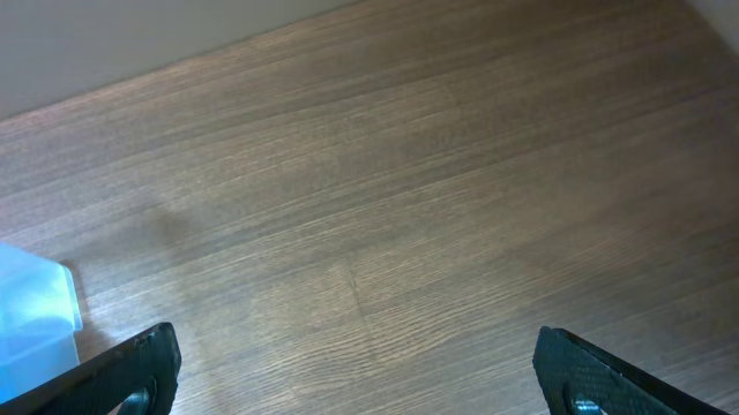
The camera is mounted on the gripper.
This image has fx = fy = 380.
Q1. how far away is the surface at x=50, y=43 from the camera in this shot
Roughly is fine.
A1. 359 millimetres

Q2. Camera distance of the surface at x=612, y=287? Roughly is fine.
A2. 333 millimetres

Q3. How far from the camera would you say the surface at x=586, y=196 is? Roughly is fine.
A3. 362 millimetres

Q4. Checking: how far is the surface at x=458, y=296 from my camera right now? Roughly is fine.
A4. 334 millimetres

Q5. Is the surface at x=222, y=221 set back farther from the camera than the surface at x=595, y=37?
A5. no

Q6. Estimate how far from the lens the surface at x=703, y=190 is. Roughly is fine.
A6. 361 millimetres

